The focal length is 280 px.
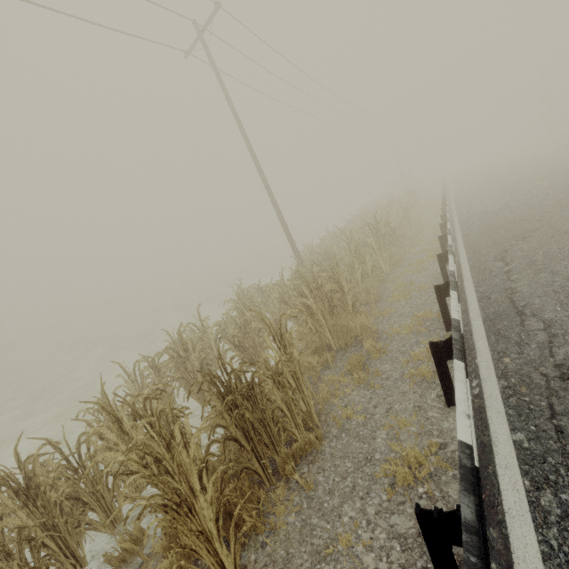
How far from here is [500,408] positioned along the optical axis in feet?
10.2

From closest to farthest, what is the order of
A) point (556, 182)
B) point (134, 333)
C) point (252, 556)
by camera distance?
point (252, 556), point (556, 182), point (134, 333)

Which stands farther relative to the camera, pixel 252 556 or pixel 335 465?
pixel 335 465

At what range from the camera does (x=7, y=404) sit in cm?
1543

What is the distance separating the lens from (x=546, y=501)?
2.20 m

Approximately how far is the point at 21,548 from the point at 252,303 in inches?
306

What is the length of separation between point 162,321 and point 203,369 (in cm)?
1721

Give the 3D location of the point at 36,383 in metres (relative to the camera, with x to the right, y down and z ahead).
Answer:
(-15.48, 6.17, 17.72)

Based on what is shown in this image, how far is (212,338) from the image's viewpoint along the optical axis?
791cm

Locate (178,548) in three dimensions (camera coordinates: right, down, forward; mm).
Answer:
(-862, 2139, 2309)

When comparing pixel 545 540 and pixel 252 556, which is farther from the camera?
pixel 252 556

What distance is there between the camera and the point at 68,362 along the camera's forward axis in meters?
20.6

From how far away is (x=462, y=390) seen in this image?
2.48m

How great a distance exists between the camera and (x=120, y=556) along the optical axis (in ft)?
11.5

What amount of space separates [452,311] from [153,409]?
13.2ft

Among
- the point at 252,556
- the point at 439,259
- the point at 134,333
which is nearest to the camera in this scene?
the point at 252,556

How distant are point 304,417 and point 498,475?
88.6 inches

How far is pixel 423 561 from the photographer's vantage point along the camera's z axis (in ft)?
7.44

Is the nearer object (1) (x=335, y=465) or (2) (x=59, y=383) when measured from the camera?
(1) (x=335, y=465)

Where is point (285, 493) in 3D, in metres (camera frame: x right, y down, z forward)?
(0.02, 2.42, 3.29)
